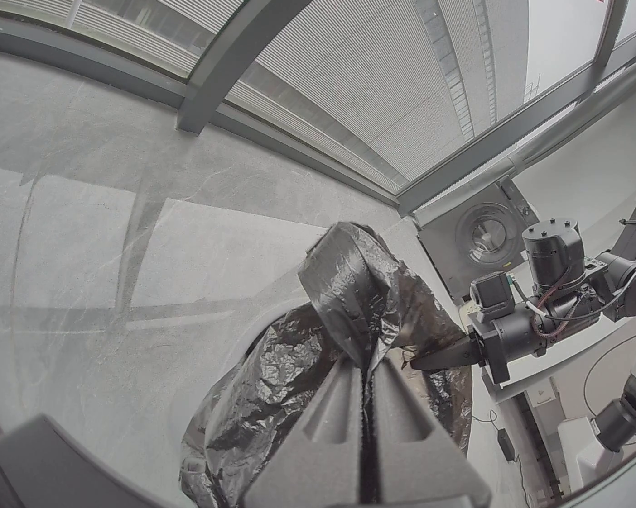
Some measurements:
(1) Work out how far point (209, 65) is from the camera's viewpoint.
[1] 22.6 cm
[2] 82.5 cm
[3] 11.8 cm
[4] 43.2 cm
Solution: 4
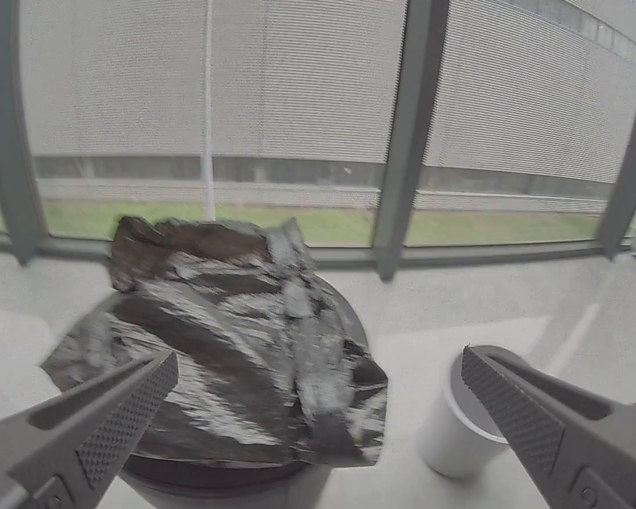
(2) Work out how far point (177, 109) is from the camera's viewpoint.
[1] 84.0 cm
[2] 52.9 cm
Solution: 1
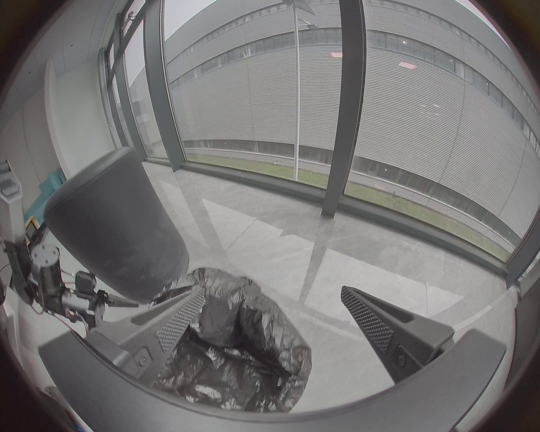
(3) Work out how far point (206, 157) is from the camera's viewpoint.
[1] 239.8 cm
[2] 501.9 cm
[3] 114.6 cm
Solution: 3
